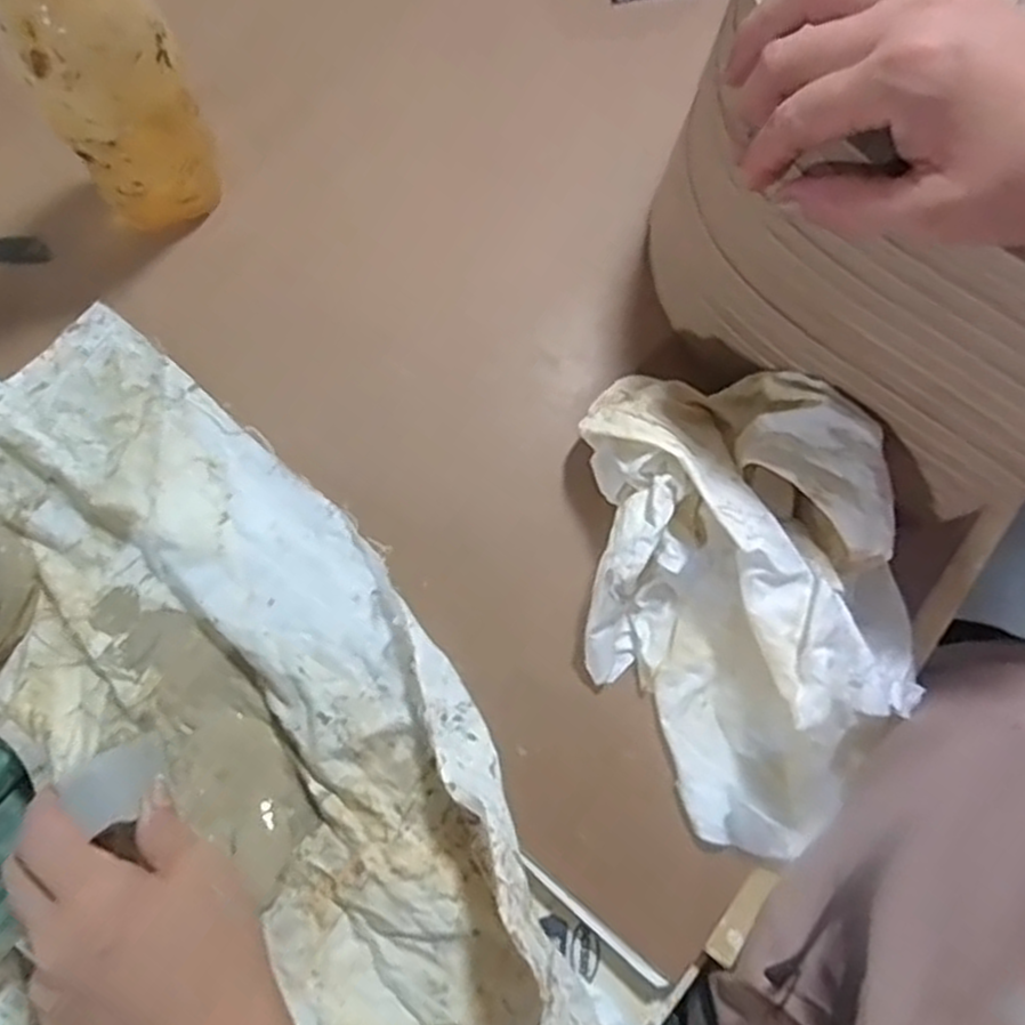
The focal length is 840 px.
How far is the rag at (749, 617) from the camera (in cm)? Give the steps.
Opposite edges: (765, 372), (765, 861)
Real size ~ 23.0 cm
Apparent size = 861 - 372 = 489 px
Distance = focal length * real size / apparent size = 840 * 23.0 / 489 = 39.5 cm
